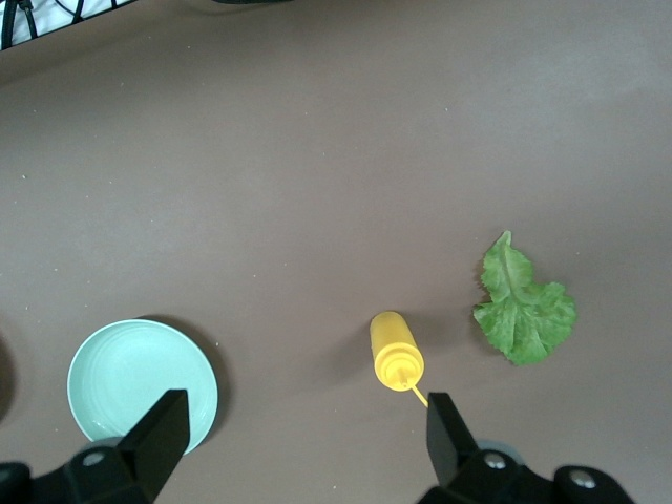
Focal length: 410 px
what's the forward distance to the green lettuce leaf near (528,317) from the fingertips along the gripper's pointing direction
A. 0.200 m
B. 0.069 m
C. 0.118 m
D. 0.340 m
D
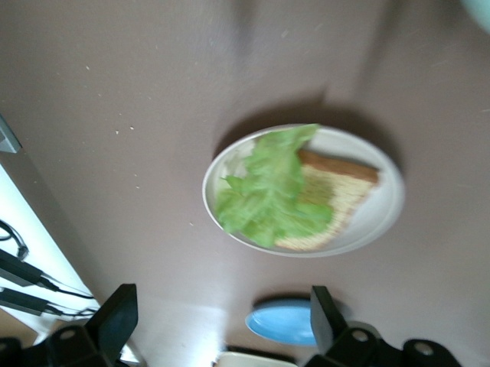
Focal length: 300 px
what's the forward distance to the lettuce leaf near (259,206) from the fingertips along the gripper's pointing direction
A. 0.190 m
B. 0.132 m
B
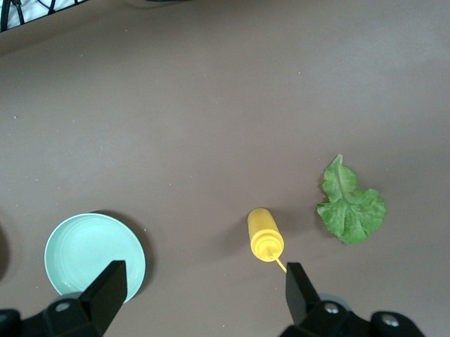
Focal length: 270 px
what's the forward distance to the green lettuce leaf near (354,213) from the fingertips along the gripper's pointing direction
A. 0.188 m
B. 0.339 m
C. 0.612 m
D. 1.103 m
B
